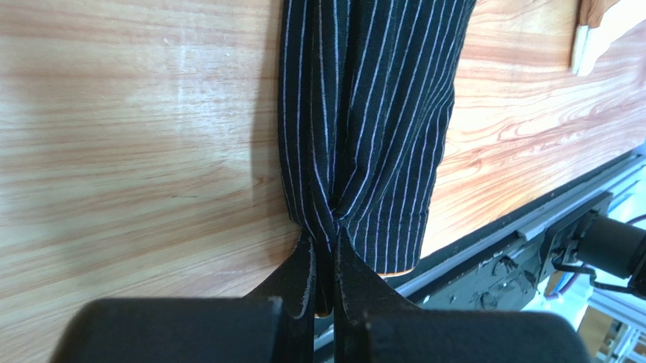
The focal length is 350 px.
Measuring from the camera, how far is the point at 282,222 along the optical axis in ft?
0.48

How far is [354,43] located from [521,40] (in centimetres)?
14.8

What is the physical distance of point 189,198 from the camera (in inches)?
4.63

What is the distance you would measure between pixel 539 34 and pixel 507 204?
0.13 metres

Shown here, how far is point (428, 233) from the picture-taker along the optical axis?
8.72 inches

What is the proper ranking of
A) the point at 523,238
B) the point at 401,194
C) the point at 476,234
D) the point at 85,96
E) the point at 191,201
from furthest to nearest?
the point at 523,238 → the point at 476,234 → the point at 401,194 → the point at 191,201 → the point at 85,96

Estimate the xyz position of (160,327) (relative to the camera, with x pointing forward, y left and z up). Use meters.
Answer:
(0.032, 0.015, -0.014)

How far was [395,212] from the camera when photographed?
0.16 meters

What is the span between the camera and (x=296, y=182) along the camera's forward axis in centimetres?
12.7

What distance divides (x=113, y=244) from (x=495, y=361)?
112mm

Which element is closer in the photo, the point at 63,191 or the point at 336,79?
the point at 63,191

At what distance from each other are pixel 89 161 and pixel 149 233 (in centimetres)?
2.9

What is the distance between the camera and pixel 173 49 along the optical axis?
100mm

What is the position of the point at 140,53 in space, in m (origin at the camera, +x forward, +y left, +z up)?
(0.096, 0.050, 0.035)

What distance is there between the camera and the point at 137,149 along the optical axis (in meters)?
0.10

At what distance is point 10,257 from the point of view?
0.304ft

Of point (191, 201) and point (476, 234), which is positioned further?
point (476, 234)

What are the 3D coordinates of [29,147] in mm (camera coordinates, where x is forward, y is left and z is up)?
(88, 73, 9)

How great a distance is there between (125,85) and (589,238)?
49.1cm

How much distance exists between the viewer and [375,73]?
0.418ft

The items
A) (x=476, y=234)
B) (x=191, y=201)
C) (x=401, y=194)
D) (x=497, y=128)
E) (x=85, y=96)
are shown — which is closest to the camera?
(x=85, y=96)

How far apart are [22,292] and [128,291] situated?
2.7cm

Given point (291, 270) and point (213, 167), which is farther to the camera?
point (213, 167)
